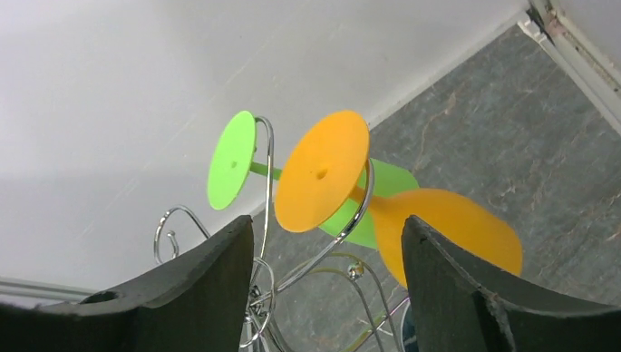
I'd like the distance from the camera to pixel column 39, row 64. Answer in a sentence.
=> Pixel column 39, row 64 lies at roughly 21.3 inches from the camera.
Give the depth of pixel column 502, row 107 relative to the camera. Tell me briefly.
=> The depth of pixel column 502, row 107 is 20.4 inches.
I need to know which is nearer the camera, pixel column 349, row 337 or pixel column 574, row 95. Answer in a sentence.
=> Comparing pixel column 349, row 337 and pixel column 574, row 95, the smaller distance from the camera belongs to pixel column 574, row 95.
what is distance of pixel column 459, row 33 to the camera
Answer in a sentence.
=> The camera sees pixel column 459, row 33 at a depth of 22.9 inches.
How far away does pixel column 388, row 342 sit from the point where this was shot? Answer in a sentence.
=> Measured from the camera, pixel column 388, row 342 is 20.5 inches away.
